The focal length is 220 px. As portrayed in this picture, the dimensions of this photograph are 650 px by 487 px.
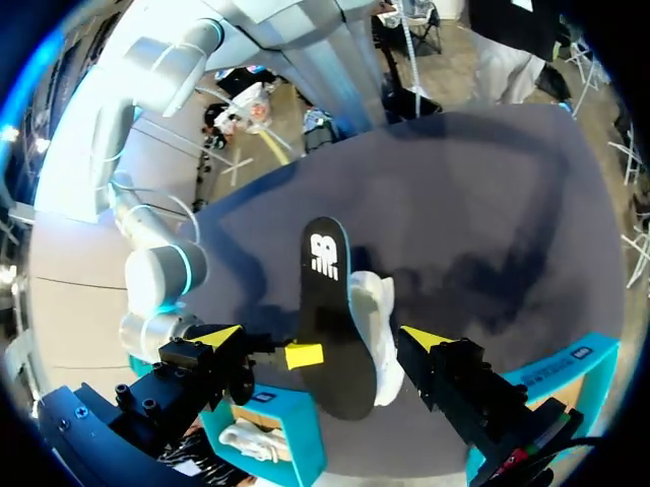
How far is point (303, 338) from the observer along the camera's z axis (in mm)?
230

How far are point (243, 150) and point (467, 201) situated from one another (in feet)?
7.13

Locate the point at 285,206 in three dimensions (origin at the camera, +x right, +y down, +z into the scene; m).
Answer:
(-0.102, -0.116, 0.579)

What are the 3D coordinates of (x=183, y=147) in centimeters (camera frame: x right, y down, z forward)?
(-165.9, -119.8, 194.8)

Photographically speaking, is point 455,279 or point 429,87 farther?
point 429,87

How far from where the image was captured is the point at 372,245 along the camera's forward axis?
18.03 inches

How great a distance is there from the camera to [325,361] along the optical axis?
218 millimetres

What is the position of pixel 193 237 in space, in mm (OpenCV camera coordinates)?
(-541, -44, 782)

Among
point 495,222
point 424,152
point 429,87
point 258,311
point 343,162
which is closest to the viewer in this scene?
point 495,222

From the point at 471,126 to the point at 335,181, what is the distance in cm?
39.5

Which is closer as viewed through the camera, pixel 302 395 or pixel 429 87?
pixel 302 395

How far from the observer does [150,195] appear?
162.9 centimetres

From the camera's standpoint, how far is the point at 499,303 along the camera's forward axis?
0.32 m

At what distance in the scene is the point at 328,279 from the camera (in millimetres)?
235

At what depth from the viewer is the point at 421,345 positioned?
81 millimetres

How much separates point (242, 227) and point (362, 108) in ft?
2.10

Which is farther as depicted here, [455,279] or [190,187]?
[190,187]

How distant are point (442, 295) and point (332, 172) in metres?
0.39

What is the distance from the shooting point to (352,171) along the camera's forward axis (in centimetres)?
50.5

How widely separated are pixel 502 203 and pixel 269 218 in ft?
1.97

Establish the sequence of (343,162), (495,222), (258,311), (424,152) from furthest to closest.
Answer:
1. (258,311)
2. (343,162)
3. (424,152)
4. (495,222)

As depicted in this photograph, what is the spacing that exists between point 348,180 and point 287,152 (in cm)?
136.8

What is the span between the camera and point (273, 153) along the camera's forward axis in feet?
5.74
